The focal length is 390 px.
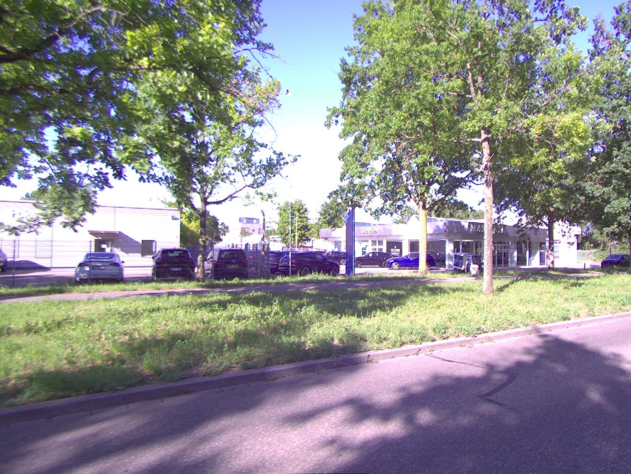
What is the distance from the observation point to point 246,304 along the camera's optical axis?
8393 millimetres

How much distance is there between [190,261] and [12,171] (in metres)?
10.6

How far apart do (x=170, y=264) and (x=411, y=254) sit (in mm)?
24797

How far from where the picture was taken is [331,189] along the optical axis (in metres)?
21.2

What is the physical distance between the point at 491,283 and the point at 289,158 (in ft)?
32.9

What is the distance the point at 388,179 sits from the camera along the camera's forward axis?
850 inches

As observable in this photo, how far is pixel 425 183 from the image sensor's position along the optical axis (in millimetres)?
20288

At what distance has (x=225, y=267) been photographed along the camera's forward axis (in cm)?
1953

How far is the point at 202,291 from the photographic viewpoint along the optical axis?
35.5 feet

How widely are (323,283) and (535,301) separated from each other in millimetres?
6897

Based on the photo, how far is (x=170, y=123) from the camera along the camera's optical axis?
4.59m

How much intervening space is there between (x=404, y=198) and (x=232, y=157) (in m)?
10.3

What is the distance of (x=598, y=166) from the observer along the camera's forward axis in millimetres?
16885

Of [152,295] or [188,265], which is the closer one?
[152,295]

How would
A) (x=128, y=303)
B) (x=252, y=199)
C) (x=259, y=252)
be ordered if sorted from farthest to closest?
(x=259, y=252), (x=252, y=199), (x=128, y=303)

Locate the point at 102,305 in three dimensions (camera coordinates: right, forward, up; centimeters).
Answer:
(-444, 835, -138)

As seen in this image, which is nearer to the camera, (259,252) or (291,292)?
(291,292)

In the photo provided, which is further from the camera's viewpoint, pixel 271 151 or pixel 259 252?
pixel 259 252

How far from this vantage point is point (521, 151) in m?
13.9

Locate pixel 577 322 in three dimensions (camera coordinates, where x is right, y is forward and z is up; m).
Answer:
(5.46, 7.80, -1.71)

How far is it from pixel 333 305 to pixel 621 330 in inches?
224

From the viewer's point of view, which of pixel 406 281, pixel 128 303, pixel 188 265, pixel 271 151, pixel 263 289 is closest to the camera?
pixel 128 303

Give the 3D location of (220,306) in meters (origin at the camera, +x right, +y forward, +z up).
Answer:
(-2.11, 8.81, -1.50)
